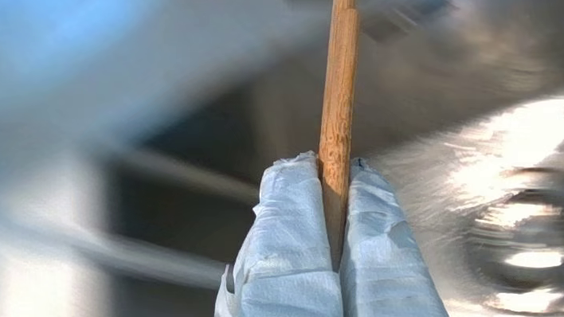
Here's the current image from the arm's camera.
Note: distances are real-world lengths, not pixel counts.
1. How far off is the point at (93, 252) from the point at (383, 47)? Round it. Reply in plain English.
As the crow flies, the point at (383, 47) to the point at (93, 252) is 27 centimeters.
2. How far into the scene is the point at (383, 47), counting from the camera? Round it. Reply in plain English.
The camera is separated from the point at (383, 47) by 38 centimeters.
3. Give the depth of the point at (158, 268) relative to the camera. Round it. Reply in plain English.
In this image, the depth of the point at (158, 268) is roughly 42 centimeters.
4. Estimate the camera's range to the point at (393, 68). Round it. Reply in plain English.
The scene depth at the point at (393, 68) is 40 centimeters.
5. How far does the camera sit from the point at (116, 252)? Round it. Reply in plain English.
From the viewpoint of this photo, the point at (116, 252) is 40 centimeters away.
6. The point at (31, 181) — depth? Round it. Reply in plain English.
From where the picture was taken, the point at (31, 181) is about 47 centimeters away.
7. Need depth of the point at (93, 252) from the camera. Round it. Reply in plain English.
Along the camera's viewing axis, the point at (93, 252) is 39 centimeters out.
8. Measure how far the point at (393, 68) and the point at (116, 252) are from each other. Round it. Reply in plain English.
In the real scene, the point at (393, 68) and the point at (116, 252) are separated by 26 centimeters, point to point.
